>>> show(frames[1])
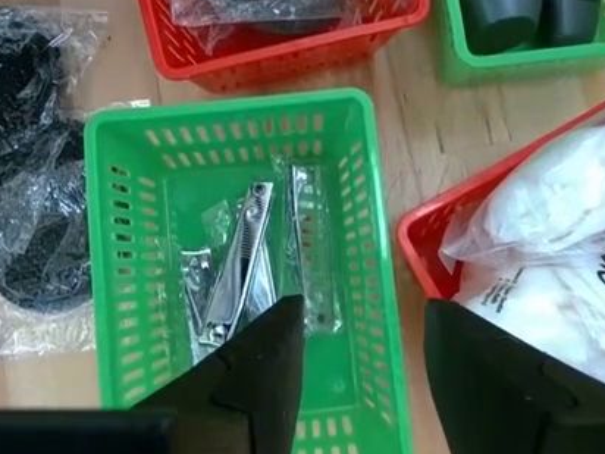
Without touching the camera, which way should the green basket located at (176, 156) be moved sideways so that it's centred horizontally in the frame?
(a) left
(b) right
b
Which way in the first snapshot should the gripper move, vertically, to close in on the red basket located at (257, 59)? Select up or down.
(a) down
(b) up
b
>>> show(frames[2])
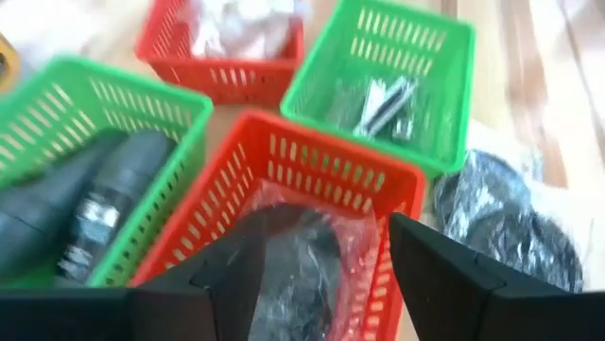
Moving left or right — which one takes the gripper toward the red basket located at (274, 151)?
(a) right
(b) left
b
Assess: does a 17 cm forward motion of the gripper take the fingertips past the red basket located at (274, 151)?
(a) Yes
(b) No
a
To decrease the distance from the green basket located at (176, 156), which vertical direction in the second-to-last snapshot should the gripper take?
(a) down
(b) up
b
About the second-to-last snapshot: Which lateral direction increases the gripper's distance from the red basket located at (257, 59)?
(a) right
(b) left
a
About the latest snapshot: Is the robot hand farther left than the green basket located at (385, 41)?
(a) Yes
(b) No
a
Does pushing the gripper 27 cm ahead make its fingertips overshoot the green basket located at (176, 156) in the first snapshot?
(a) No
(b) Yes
b
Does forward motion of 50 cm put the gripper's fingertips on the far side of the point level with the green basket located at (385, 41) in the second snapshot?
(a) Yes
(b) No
a
